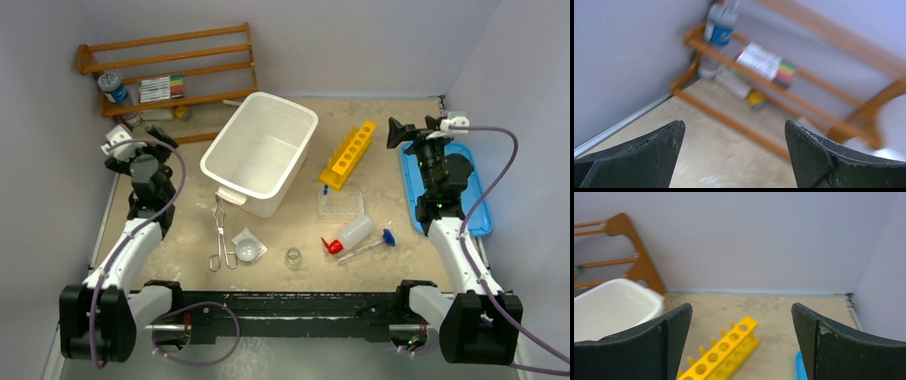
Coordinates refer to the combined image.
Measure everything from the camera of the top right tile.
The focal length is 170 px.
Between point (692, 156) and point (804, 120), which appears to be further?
point (804, 120)

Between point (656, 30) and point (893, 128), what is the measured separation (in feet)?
2.091

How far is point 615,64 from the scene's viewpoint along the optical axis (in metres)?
0.273

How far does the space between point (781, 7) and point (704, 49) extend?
0.682ft

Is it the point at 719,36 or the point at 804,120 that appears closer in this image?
the point at 719,36

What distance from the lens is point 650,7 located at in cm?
26.5

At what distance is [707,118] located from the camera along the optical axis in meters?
0.430

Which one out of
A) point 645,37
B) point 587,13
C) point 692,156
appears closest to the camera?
point 587,13

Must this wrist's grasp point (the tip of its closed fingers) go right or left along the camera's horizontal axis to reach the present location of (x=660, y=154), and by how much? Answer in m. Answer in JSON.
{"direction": "left", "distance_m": 0.044}

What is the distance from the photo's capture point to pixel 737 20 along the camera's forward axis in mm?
469

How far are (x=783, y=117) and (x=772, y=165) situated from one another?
0.558ft

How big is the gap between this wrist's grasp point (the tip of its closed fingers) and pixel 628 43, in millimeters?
240

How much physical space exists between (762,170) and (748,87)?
0.220 meters

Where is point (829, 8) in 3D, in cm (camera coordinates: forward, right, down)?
(39.2, 20.6, -20.5)

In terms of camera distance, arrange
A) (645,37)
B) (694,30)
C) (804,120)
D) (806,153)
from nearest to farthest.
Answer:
1. (806,153)
2. (645,37)
3. (694,30)
4. (804,120)

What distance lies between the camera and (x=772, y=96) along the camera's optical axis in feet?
1.710

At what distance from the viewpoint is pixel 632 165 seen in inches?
3.04

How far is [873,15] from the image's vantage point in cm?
36.3

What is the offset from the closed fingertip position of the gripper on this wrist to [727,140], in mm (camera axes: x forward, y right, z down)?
(264, -29, 85)

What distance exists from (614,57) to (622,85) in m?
0.066

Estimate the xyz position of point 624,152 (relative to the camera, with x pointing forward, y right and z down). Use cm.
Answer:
(7.7, -5.4, 2.6)

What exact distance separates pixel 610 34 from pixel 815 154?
0.296 m

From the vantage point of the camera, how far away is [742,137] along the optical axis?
43.4 cm

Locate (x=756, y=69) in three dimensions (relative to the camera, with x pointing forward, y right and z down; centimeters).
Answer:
(38.2, 3.2, -5.9)

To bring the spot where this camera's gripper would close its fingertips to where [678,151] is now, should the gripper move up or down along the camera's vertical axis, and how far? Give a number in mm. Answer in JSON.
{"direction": "down", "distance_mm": 22}

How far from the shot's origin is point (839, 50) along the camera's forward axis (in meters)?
0.412

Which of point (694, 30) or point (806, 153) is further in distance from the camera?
point (694, 30)
